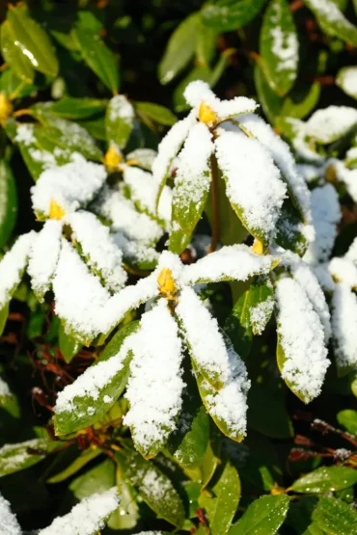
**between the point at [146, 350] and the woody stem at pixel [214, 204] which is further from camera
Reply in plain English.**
In this photo, of the point at [146, 350] and the woody stem at pixel [214, 204], the more distant one is the woody stem at pixel [214, 204].

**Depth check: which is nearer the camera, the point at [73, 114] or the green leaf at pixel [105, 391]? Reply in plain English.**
Of the point at [73, 114] and the green leaf at pixel [105, 391], the lower depth value goes to the green leaf at pixel [105, 391].

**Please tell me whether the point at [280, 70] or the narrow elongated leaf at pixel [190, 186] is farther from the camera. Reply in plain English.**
Comparing how far the point at [280, 70] and the narrow elongated leaf at pixel [190, 186] are from the camera, the farther is the point at [280, 70].

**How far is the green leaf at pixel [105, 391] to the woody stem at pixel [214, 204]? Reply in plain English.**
Measured point to point, the green leaf at pixel [105, 391] and the woody stem at pixel [214, 204] are 15.8 centimeters apart.

